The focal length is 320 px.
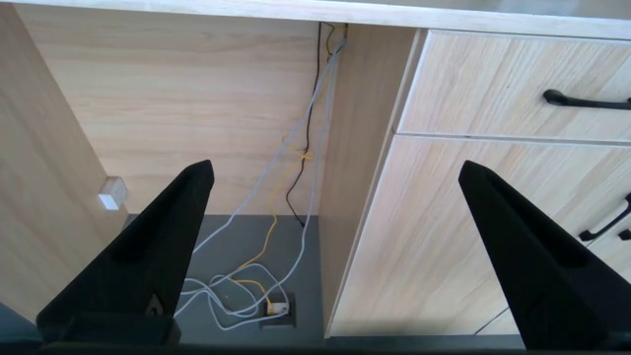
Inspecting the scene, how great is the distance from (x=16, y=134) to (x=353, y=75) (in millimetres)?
771

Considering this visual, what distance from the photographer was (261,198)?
48.07 inches

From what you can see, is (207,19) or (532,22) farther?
(207,19)

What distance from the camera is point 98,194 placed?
105.0cm

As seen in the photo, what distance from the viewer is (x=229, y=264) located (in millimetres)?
1156

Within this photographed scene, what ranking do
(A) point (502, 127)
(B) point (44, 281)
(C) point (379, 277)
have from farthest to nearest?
(B) point (44, 281)
(C) point (379, 277)
(A) point (502, 127)

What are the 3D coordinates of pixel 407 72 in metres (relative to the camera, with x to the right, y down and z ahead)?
(0.096, -0.125, 0.358)

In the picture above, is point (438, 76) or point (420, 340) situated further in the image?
point (420, 340)

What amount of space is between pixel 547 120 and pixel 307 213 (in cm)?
95.8

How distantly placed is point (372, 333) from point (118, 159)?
0.942 meters

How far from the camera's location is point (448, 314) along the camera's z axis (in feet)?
2.747

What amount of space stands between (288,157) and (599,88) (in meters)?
0.816

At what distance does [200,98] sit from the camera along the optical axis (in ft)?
2.989

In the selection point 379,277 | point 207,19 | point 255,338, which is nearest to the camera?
point 379,277

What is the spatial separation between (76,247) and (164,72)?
1.873 feet

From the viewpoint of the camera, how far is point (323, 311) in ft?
3.419

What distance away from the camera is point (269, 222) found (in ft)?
4.136

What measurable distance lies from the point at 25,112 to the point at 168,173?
16.04 inches

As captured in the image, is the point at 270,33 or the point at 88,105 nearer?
the point at 270,33

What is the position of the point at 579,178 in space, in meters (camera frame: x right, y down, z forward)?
(0.375, -0.015, 0.481)

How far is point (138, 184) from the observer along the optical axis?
1.150 m

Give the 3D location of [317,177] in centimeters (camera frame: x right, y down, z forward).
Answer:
(-0.1, -3.8, 114.2)

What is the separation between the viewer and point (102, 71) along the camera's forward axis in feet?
2.779
